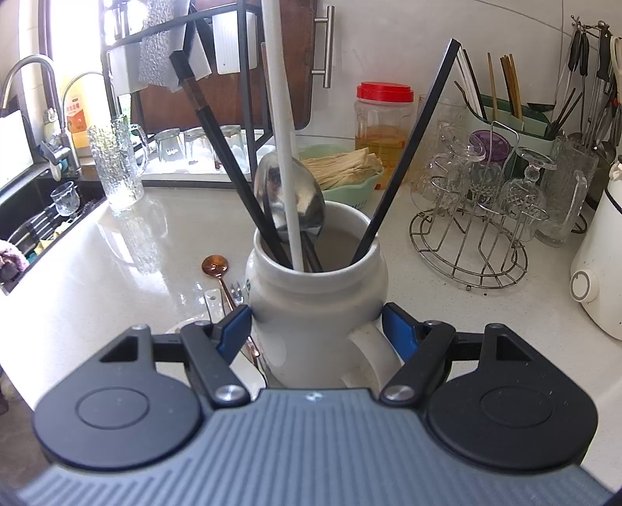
Input: what is distance of the spot at pixel column 294, row 307 to the camera
Output: 0.115 m
Input: what is distance of the spot at pixel column 480, row 67 to the camera
Output: 0.379 m
Input: what is distance of the spot at pixel column 364, row 255 to the camera
Output: 0.124 m
Input: what is distance of the spot at pixel column 494, row 55 to the camera
Output: 0.356 m
Input: what is distance of the spot at pixel column 159, row 157 to the camera
Output: 0.515 m
Input: what is distance of the spot at pixel column 366, row 85 to the camera
Output: 0.393 m
Input: Kindly provide the distance between the spot at pixel column 494, row 55 and the spot at pixel column 480, row 67.
Output: 0.041 m
Input: Report the depth value at the spot at pixel column 329, row 179.
Output: 0.346 m
